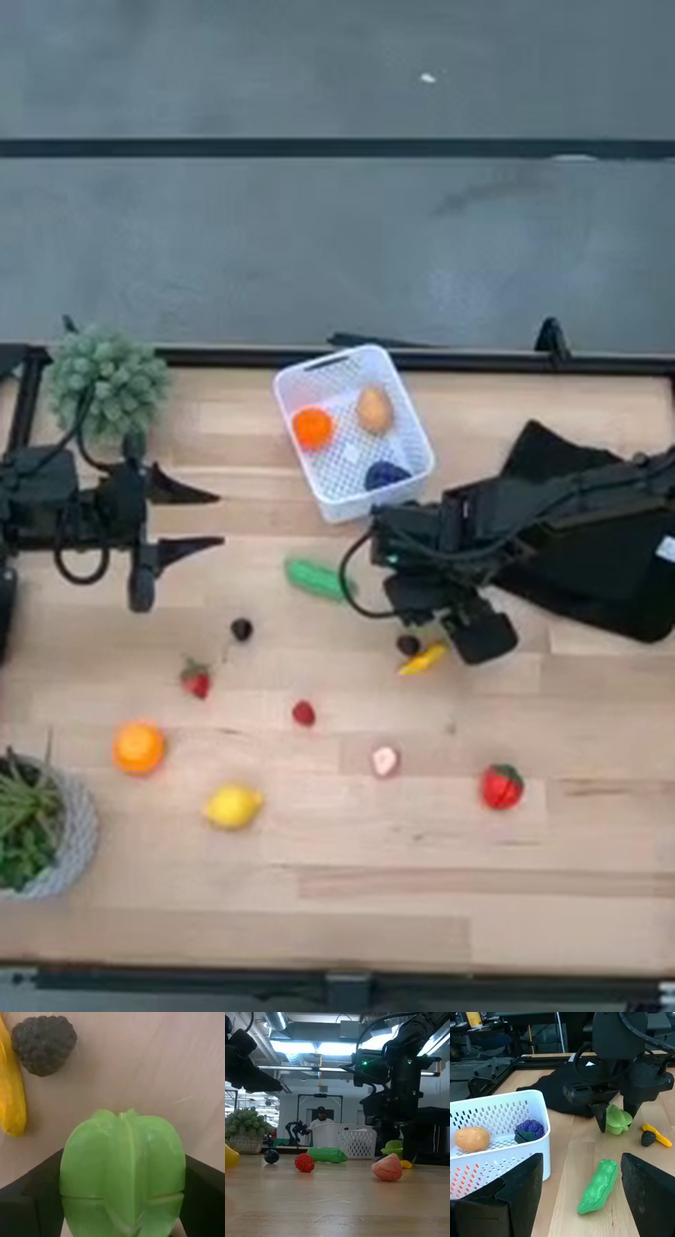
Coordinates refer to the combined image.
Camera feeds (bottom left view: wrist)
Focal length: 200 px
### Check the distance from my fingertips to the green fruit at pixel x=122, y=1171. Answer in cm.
3.7

